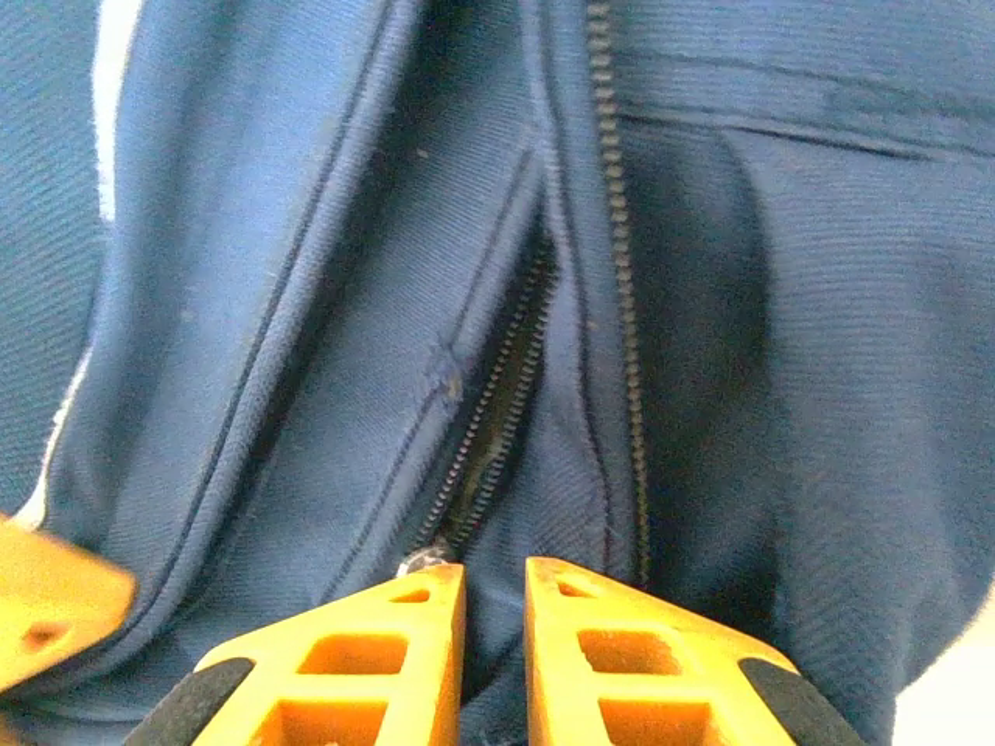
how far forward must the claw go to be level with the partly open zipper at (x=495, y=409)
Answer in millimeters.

Approximately 14 millimeters.

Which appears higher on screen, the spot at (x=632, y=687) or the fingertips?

The fingertips.

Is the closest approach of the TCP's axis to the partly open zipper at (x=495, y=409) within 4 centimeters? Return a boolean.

True

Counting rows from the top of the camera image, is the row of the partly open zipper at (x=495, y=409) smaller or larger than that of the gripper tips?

Smaller.

